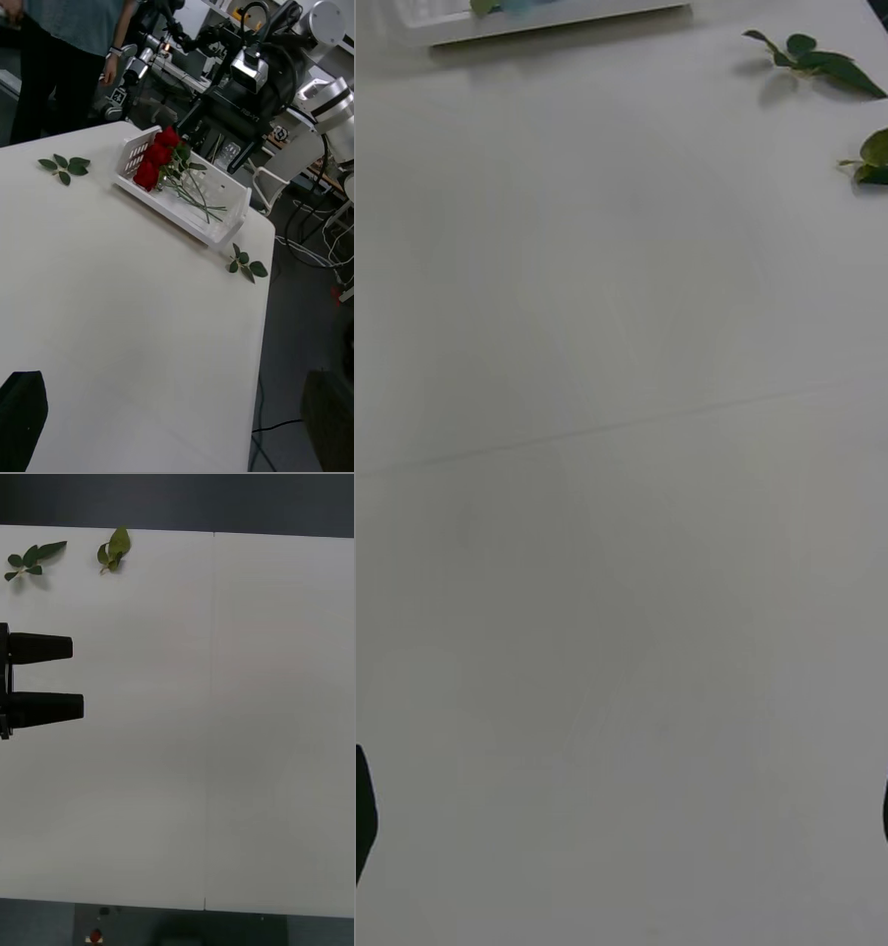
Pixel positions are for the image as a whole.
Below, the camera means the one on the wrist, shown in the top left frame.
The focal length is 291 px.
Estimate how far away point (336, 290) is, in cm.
278.0
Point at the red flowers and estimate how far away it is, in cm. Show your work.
Pixel: (154, 155)
Edge pixels: (145, 151), (167, 163)
Size in the image = sqrt((167 - 145)^2 + (163 - 151)^2) = 25 px
Real size ≈ 7.2 cm
Distance = focal length * real size / size in the image = 291 * 7.2 / 25 = 83.8 cm
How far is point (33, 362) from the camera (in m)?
0.379
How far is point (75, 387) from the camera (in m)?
0.382
